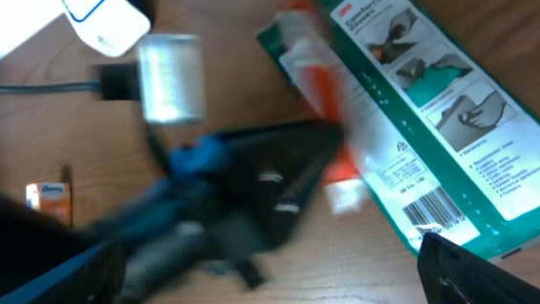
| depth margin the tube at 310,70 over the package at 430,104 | 0.053 m |
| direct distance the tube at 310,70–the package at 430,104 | 0.118 m |
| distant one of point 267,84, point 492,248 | point 267,84 |
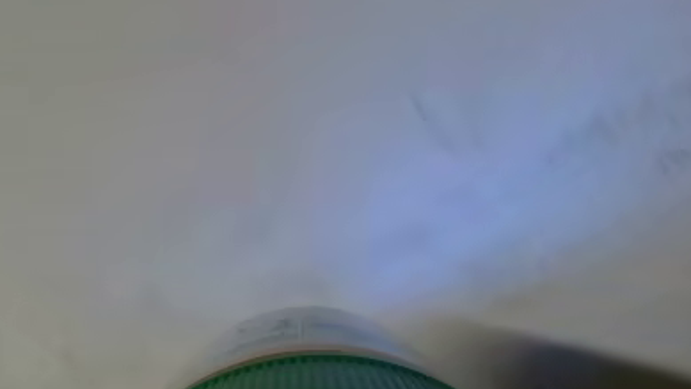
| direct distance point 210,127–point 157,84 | 0.019 m |
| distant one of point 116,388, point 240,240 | point 116,388 |
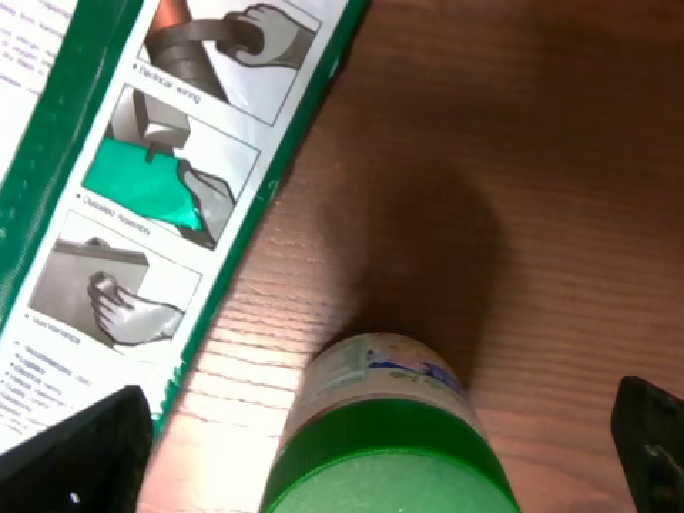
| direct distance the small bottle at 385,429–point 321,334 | 0.078 m |
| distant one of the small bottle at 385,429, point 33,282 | point 33,282 |
